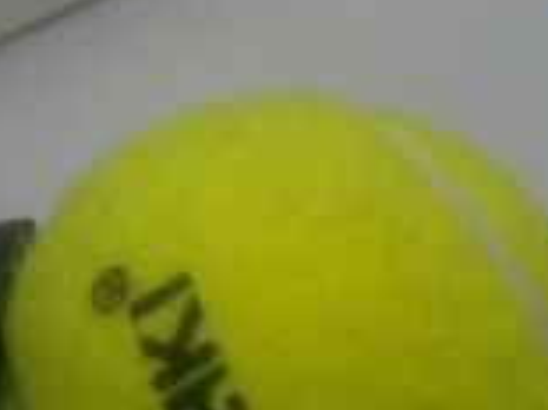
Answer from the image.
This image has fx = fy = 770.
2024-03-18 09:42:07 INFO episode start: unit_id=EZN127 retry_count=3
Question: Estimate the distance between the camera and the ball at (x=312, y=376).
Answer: That's 6.1 centimeters.

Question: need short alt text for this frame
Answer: Close-up of a yellow-green ball with black lettering and a pale seam against a plain grey surface.

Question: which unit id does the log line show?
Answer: The log line shows unit id EZN127.

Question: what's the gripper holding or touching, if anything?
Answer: Looks like a tennis ball, though contact isn't clear

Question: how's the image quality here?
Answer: Soft and slightly blurry, low detail

